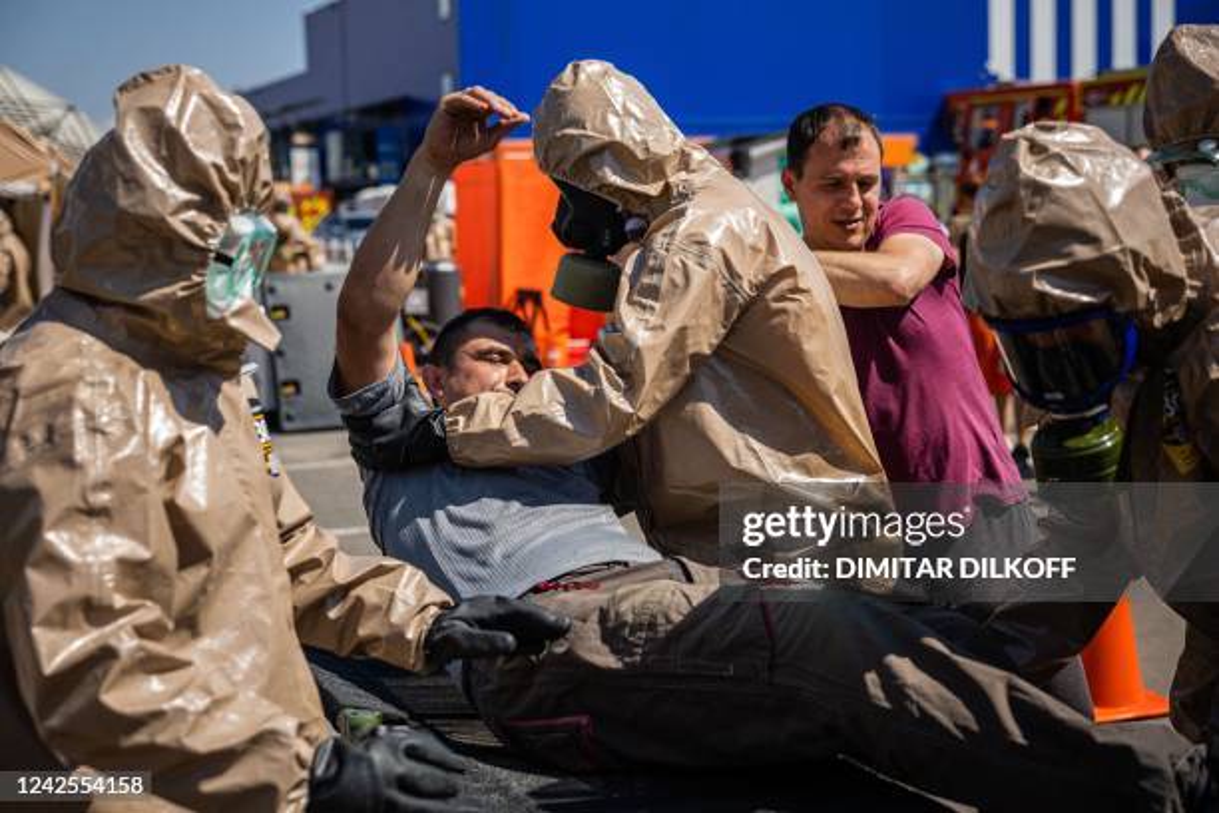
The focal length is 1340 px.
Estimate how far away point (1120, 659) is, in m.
4.027
